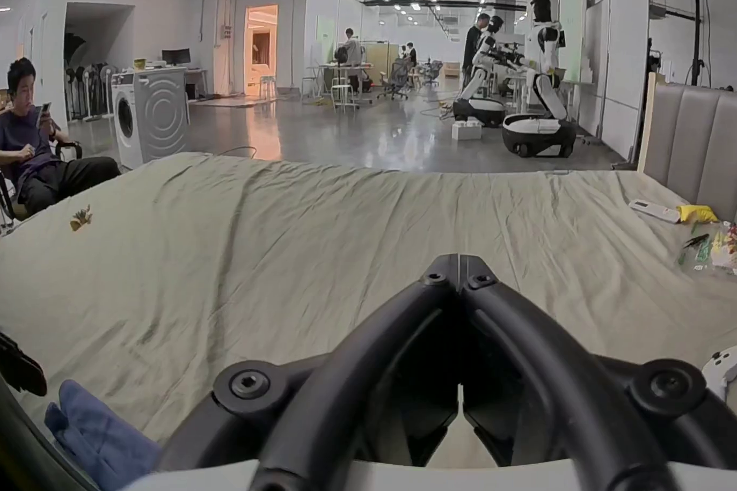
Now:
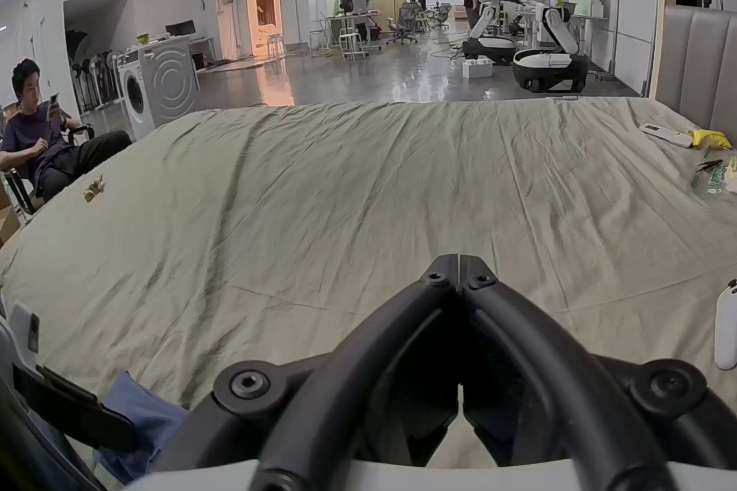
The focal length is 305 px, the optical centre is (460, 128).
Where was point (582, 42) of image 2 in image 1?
[570, 107]
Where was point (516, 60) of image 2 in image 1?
[505, 124]
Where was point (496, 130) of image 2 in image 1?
[490, 207]
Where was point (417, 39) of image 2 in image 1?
[407, 95]
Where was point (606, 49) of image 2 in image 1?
[594, 113]
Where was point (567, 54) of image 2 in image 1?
[556, 120]
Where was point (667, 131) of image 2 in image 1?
[655, 207]
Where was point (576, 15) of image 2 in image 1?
[566, 81]
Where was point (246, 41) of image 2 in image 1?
[238, 78]
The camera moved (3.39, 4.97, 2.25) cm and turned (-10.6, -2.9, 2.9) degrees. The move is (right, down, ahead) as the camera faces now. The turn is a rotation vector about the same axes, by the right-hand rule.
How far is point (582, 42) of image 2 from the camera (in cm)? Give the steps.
Same point in image 1: (570, 107)
Lens distortion: too large to triangulate
Estimated depth: about 409.2 cm
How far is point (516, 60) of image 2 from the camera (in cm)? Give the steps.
Same point in image 1: (505, 124)
Lens distortion: small
Without the rotation = (505, 124) rotated by (10.6, 2.9, -2.9) degrees = (520, 64)
Shift in x = 520 - 516 = 4 px, too small to triangulate
Estimated depth: about 294.3 cm
